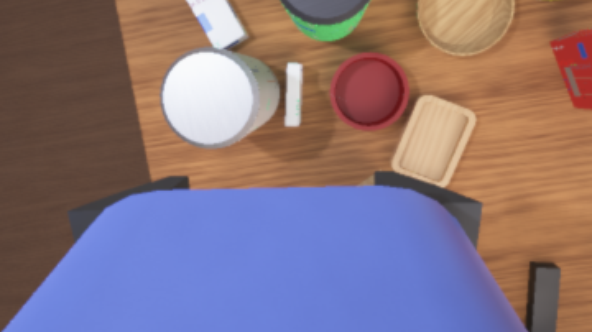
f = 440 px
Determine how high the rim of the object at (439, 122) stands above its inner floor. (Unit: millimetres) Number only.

8

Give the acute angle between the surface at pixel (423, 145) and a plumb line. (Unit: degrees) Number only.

90

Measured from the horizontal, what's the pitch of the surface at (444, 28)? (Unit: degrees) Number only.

1

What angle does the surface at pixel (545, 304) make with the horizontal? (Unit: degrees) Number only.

0

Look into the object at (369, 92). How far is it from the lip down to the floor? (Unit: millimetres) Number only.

22

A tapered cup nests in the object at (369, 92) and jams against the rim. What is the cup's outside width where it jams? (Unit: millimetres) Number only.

57

